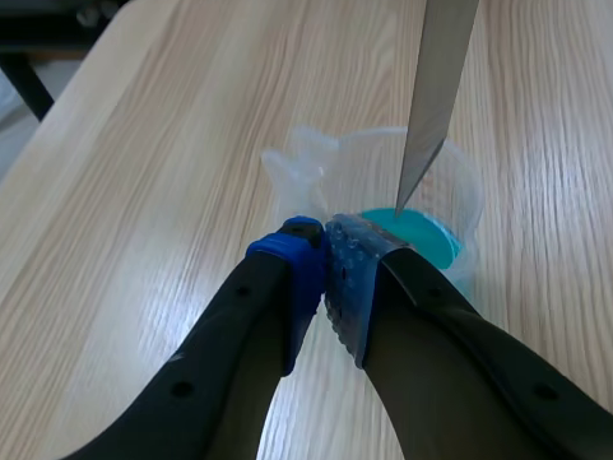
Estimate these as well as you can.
The camera is separated from pixel (277, 340) by three inches.
The camera is separated from pixel (57, 432) by eleven inches.
The camera is separated from pixel (88, 367) by twelve inches.
The camera is separated from pixel (442, 324) by three inches.
The camera is separated from pixel (548, 344) by ten inches.
The camera is separated from pixel (528, 147) by fourteen inches.
